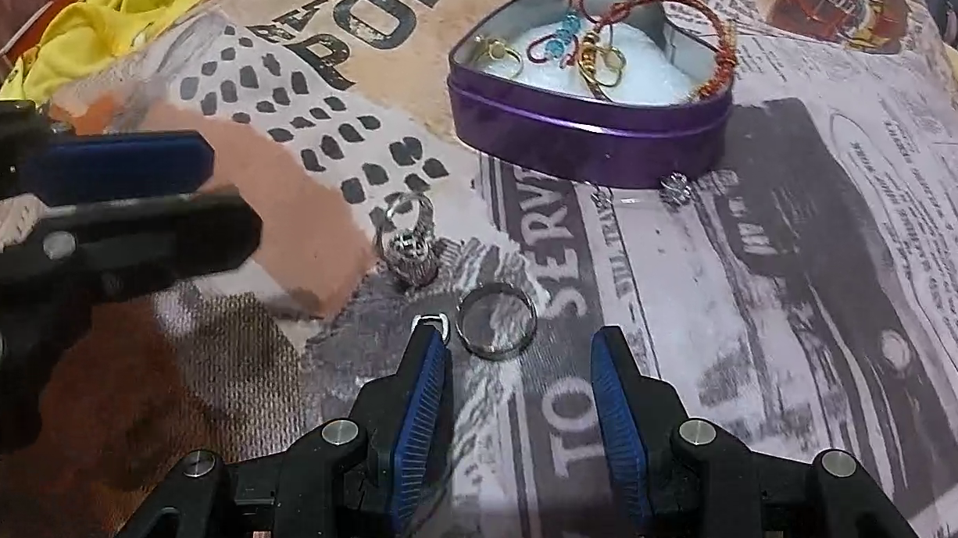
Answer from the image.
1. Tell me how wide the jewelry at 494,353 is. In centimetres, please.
2.3 cm.
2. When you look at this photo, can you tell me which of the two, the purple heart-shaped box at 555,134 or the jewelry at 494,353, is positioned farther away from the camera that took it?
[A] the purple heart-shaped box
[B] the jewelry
[A]
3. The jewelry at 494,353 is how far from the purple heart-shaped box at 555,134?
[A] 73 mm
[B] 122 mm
[A]
